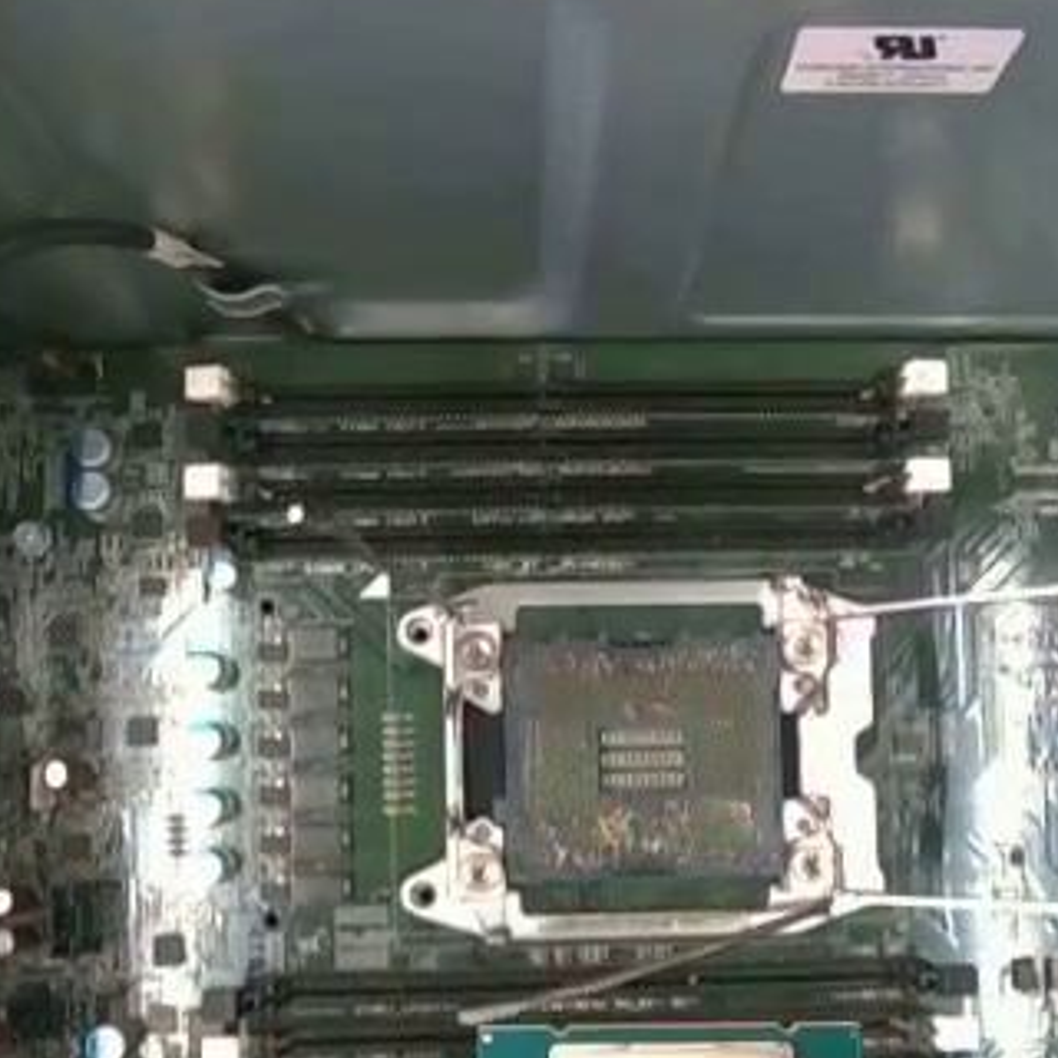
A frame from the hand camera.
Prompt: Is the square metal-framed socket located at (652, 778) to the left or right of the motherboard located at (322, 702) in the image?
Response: Right.

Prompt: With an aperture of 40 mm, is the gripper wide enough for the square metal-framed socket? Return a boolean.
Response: False

